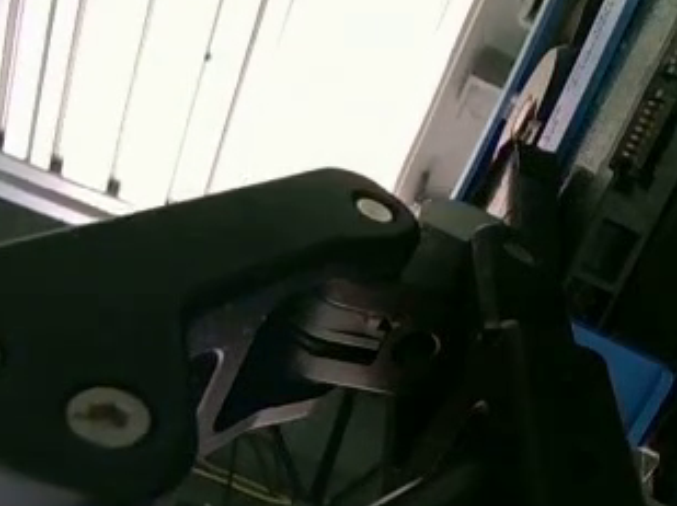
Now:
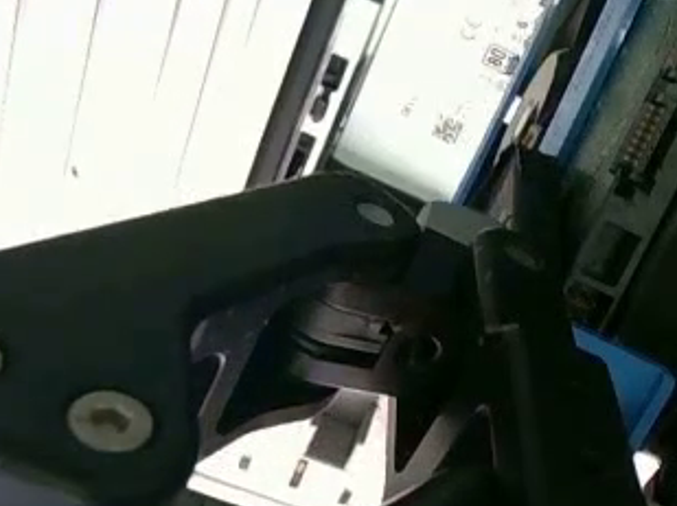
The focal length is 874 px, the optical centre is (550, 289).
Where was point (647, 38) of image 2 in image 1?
moved
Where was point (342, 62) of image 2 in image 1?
out of view
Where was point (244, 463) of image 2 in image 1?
hidden
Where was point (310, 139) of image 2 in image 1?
out of view
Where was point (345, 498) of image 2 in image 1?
hidden
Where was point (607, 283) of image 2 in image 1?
moved
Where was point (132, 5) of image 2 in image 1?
out of view
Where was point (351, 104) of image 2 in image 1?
out of view
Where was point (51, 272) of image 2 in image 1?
on the gripper
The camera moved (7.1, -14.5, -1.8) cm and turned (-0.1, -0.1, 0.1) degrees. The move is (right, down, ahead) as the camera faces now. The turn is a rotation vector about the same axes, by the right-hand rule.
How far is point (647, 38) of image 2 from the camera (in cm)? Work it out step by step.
In image 1: it moved, so can't triangulate
Depth by eye: about 13.9 cm
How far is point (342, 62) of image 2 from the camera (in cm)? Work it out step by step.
In image 1: out of view, so can't triangulate
Depth by eye: about 30.9 cm
